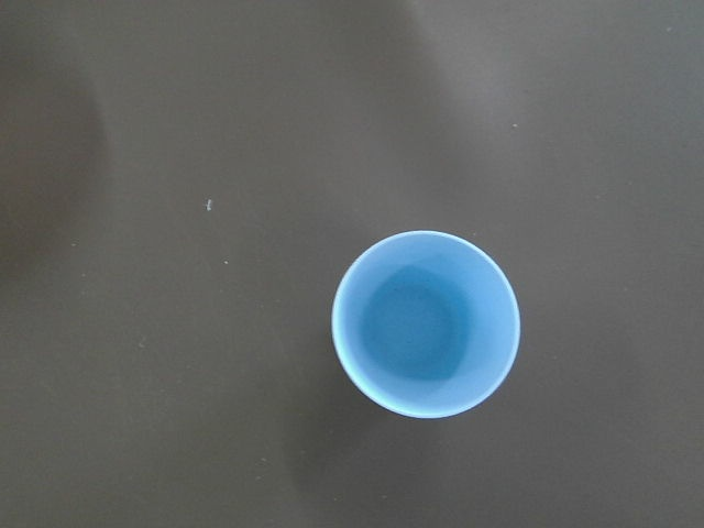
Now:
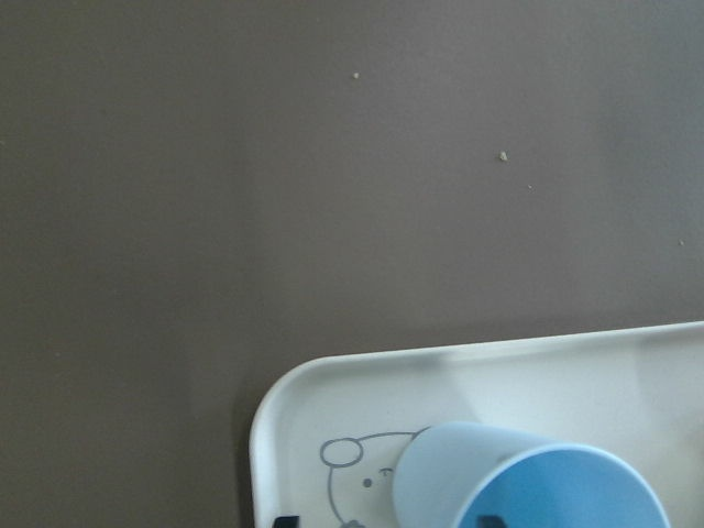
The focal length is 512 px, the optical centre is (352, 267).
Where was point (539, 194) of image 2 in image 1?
out of view
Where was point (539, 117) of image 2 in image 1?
out of view
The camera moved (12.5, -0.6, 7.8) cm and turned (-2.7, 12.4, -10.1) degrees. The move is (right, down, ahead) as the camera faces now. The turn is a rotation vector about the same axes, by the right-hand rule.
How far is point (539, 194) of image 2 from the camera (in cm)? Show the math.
Same point in image 1: out of view, so can't triangulate
Depth by eye ≈ 27.7 cm
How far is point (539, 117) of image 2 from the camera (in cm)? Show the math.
Same point in image 1: out of view, so can't triangulate
Depth by eye ≈ 28.2 cm
